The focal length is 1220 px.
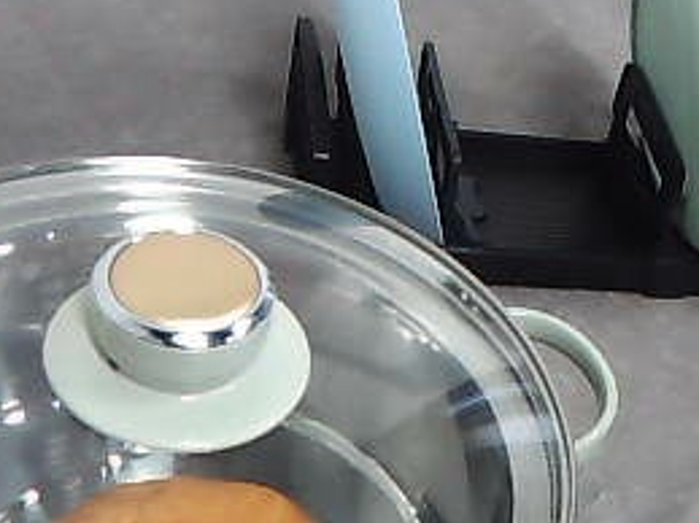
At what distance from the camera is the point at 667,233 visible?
0.65 meters

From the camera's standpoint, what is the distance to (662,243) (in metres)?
0.65

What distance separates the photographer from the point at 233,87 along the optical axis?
0.76 metres

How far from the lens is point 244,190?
1.507 ft

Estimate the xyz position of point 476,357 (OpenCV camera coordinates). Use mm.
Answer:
(44, 33, 423)

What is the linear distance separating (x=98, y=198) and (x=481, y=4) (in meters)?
0.51

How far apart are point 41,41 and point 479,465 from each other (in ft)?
1.49

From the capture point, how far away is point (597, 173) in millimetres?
729

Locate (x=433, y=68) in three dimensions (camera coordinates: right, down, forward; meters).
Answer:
(0.046, -0.104, 0.672)

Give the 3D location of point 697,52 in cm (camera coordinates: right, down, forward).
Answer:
(16.4, -9.9, 57.3)

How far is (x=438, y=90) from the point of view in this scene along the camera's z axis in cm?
66.4

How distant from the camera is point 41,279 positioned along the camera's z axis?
43.2cm

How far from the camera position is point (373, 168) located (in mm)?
568

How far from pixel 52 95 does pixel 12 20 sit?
3.04 inches

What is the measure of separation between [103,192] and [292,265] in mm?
68

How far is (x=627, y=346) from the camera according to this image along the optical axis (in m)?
0.63
